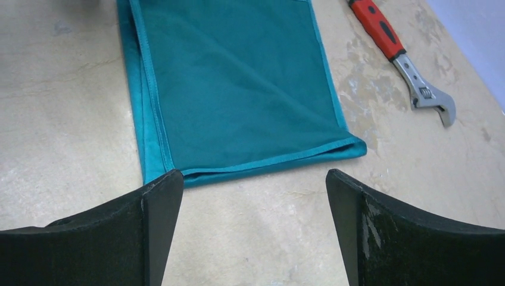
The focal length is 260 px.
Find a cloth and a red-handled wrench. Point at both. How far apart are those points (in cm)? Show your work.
Cloth: pixel (237, 109), depth ~ 28.7 cm
Red-handled wrench: pixel (428, 96), depth ~ 36.2 cm
Gap in the image plane ~ 26.6 cm
Depth gap = 36.2 - 28.7 = 7.5 cm
Total distance = sqrt(gap in the image plane**2 + depth gap**2) = sqrt(26.6**2 + 7.5**2) = 27.6 cm
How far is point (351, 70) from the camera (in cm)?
35.2
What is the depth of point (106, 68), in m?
0.263
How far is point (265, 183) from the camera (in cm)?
27.8
